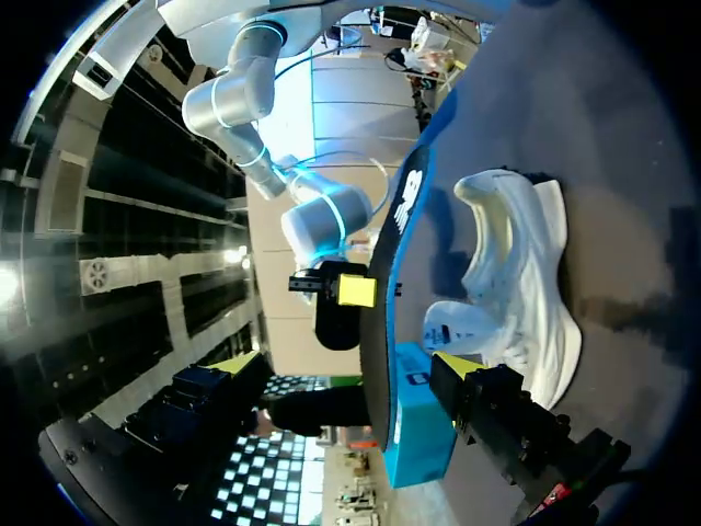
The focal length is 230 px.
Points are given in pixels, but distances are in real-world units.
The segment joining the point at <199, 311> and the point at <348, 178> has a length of 5.0 metres.
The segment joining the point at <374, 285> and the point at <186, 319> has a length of 5.8 metres.
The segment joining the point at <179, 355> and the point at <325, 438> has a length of 3.7 metres.
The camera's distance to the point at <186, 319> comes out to 4.3 metres.
